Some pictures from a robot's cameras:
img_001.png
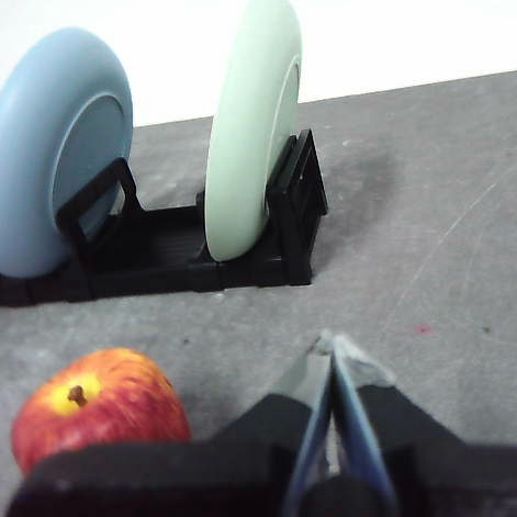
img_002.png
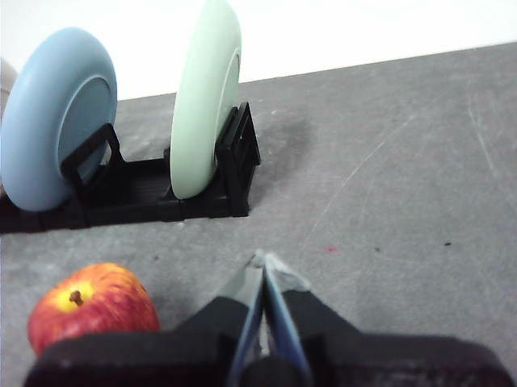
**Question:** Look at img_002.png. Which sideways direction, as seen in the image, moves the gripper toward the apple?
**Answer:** Left

